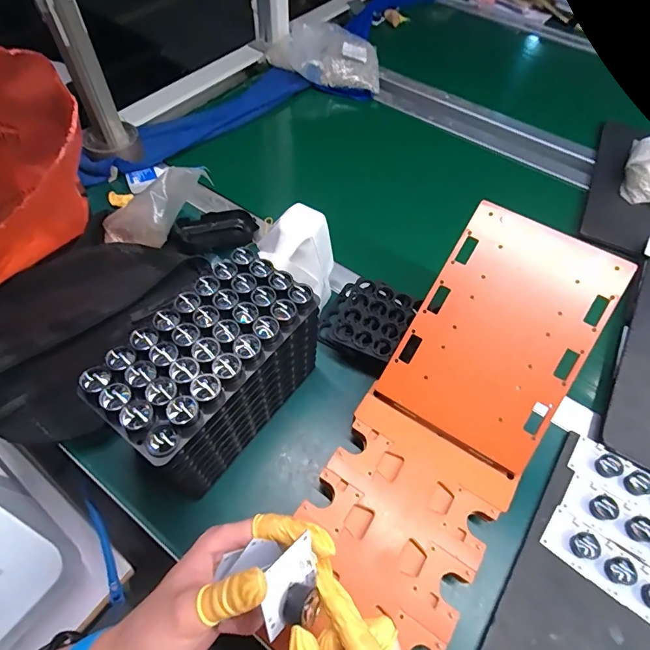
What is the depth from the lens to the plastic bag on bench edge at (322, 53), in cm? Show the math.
Edge pixels: (266, 51), (379, 69)
Real size across the view ≈ 24.4 cm
Size in the image = √((379 - 266)² + (69 - 51)²) = 114 px
Focal length ≈ 410 px
Depth = focal length × real size / size in the image = 410 × 24.4 / 114 = 87.8 cm
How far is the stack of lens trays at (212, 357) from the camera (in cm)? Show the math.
Edge pixels: (291, 275), (136, 451)
Real size across the view ≈ 23.1 cm
Size in the image = √((291 - 136)² + (451 - 275)²) = 235 px
Depth = focal length × real size / size in the image = 410 × 23.1 / 235 = 40.3 cm
